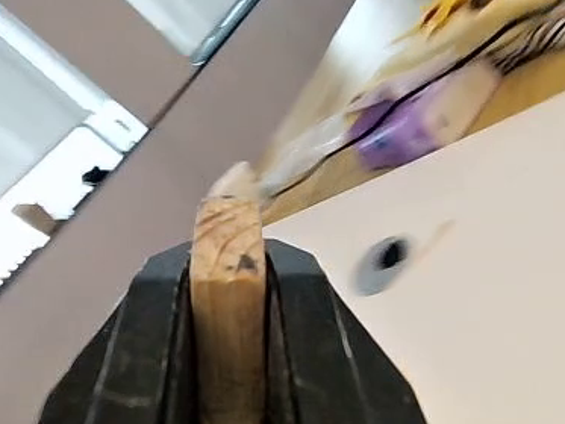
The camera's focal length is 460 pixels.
Input: What's the distance to the spot at pixel (273, 306) from the camera position? I need it in millimeters. No need to be exact. Reply in plain English.
Output: The spot at pixel (273, 306) sits about 72 mm away.
Input: Hey, which is nearer the camera, the spot at pixel (377, 294) or the spot at pixel (261, 246)? Reply in plain English.
Output: That's the spot at pixel (261, 246).
Input: I want to know how far the spot at pixel (237, 261) is from the camera. I need it in millimeters. No need to be exact. Reply in plain English.
Output: Maybe 74 mm.
Input: Could you tell me how far apart the spot at pixel (306, 286) and the spot at pixel (261, 246) really are? I need it in millimeters. No need to be exact. Reply in plain English.
Output: I'd say 11 mm.
Input: Please report the distance between the lens and the spot at pixel (306, 286). I need it in millimeters. No need to be exact. Reply in plain English.
Output: 73 mm, roughly.
Input: The spot at pixel (217, 370) closer than 42 mm to the lens? True or false?
Output: False
